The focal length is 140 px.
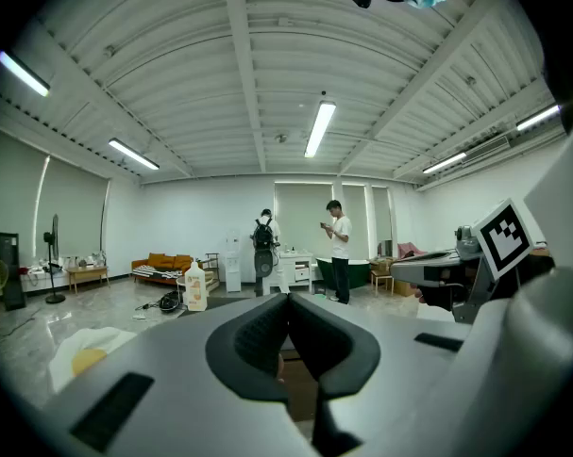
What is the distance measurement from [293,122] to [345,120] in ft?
2.950

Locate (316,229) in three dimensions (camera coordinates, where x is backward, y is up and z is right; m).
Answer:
(-3.766, -0.027, 0.804)

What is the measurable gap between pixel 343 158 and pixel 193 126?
10.941ft

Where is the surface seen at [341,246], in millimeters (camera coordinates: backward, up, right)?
(-2350, -311, 933)

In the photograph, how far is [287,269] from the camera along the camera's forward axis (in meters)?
3.049

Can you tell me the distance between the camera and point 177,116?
1.561 meters

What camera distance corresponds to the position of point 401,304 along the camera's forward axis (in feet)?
6.475

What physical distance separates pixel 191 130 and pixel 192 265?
2572 mm

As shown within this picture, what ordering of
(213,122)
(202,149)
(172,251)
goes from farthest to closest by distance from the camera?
(172,251)
(202,149)
(213,122)

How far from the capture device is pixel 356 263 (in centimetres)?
320.9

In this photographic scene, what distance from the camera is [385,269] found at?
2779 millimetres

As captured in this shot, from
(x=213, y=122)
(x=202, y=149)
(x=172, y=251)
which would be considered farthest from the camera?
(x=172, y=251)

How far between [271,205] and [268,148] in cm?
143.5

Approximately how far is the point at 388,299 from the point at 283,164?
12.753ft

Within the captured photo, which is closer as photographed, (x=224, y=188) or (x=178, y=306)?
(x=178, y=306)

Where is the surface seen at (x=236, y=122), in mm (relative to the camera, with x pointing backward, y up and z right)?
(-1974, 1755, -837)

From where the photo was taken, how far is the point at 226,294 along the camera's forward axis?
276.6 centimetres

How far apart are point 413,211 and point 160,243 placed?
8.125 metres

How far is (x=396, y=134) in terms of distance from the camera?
2075 millimetres

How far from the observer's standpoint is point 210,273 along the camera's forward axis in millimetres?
2355

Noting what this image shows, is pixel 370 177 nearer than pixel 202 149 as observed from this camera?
No

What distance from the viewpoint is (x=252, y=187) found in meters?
3.685

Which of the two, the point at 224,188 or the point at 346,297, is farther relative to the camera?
the point at 224,188
